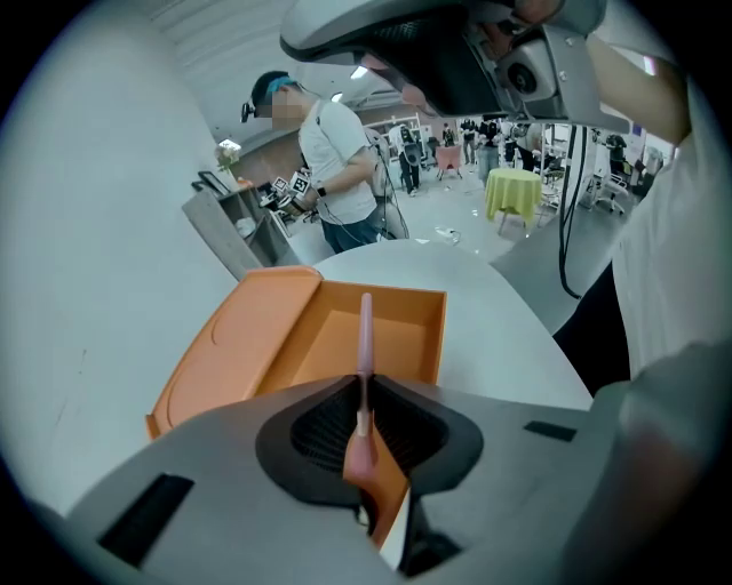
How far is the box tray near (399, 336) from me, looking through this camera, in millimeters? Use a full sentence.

The camera sees the box tray near (399, 336) at a depth of 175mm.

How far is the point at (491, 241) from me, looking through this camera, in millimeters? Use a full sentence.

The camera sees the point at (491, 241) at a depth of 1628mm.

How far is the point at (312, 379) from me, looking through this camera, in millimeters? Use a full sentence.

The camera sees the point at (312, 379) at a depth of 160mm.

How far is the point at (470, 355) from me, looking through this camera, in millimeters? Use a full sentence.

The camera sees the point at (470, 355) at a depth of 146mm.

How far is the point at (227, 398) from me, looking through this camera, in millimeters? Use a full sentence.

The camera sees the point at (227, 398) at a depth of 102mm.

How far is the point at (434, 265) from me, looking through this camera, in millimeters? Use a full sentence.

The camera sees the point at (434, 265) at a depth of 244mm.

